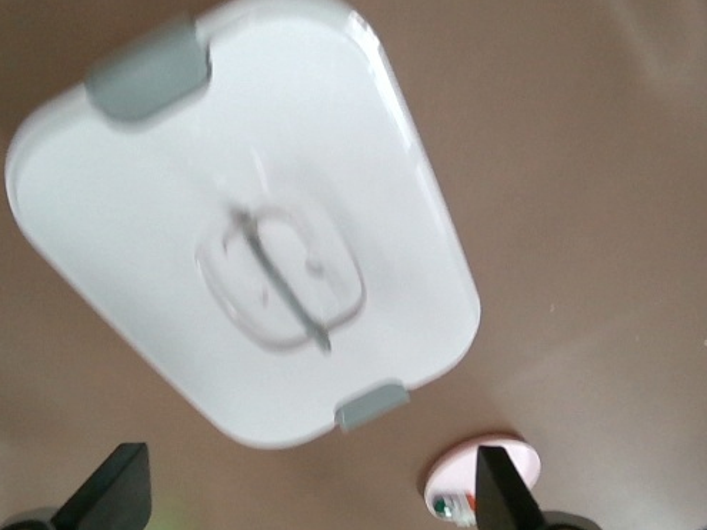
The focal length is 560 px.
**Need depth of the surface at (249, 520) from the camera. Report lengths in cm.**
77.6 centimeters

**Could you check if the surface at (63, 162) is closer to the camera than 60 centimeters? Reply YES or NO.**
YES

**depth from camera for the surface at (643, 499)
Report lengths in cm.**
101.5 centimeters

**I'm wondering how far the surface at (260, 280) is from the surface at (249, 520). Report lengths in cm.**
53.7 centimeters

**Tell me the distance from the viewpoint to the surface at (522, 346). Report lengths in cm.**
70.3 centimeters

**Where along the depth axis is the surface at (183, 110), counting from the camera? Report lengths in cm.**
30.0 centimeters

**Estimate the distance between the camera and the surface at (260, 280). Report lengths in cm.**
37.7 centimeters

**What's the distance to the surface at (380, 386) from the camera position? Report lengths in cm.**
46.2 centimeters

